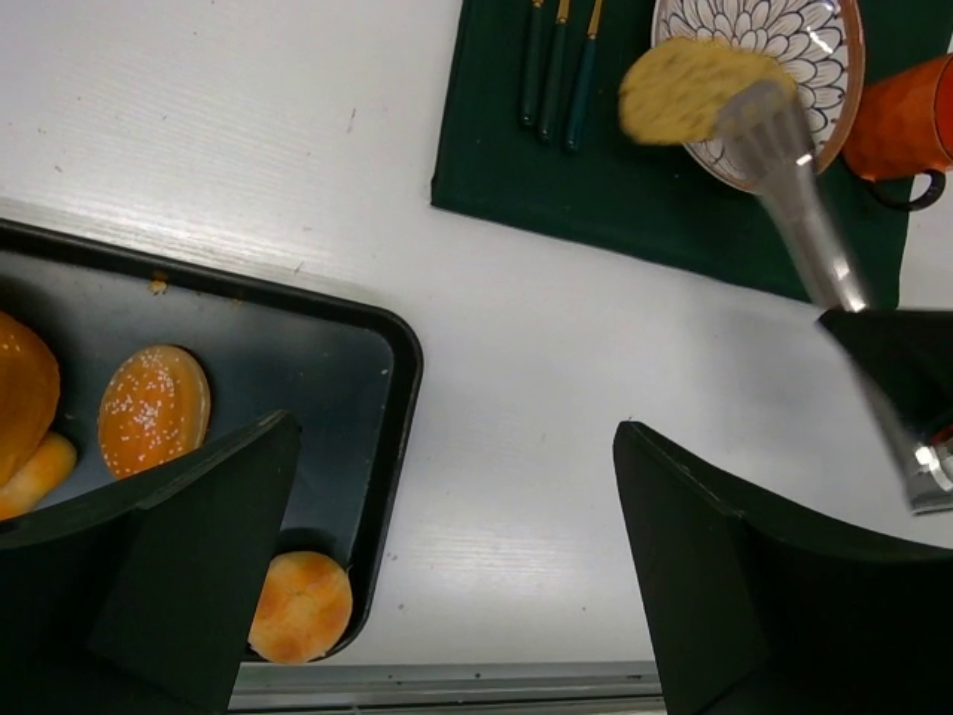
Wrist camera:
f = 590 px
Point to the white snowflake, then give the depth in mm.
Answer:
white snowflake not found
